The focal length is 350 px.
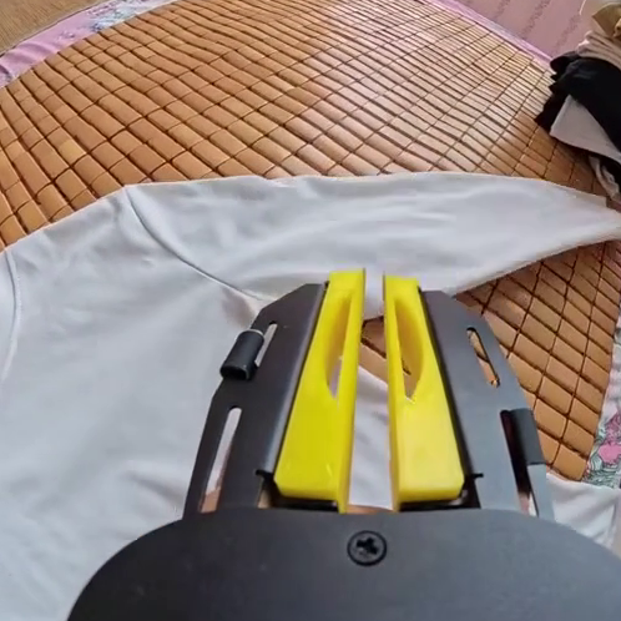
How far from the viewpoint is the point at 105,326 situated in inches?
10.53

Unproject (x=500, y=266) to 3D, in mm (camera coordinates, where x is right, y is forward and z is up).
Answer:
(196, 326, 44)

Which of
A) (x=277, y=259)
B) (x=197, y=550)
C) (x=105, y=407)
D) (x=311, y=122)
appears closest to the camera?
(x=197, y=550)

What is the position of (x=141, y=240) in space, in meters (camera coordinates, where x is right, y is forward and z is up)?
(-0.153, 0.296, 0.059)

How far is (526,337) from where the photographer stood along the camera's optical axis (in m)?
0.303

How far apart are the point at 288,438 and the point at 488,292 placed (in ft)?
0.995

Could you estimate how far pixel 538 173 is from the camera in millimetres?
403

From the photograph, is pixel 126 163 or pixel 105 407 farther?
pixel 126 163

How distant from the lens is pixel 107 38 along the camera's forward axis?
1.407 feet

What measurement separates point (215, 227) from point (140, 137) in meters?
0.167

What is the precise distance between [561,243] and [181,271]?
1.369 feet

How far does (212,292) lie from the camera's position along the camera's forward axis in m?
0.283

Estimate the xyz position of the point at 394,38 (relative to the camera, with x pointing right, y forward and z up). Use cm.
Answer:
(13.4, 50.7, 49.6)

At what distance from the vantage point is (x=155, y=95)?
0.378 metres

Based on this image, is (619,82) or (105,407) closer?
(105,407)

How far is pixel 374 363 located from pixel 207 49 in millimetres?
501

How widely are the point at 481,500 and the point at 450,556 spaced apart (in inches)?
0.60

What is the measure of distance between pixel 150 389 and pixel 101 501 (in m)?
0.093

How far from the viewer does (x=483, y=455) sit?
2.51 inches

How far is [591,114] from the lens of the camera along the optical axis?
14.68 inches

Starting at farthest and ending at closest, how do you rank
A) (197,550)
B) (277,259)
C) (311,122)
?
(311,122) → (277,259) → (197,550)

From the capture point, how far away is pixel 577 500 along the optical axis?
0.792 feet
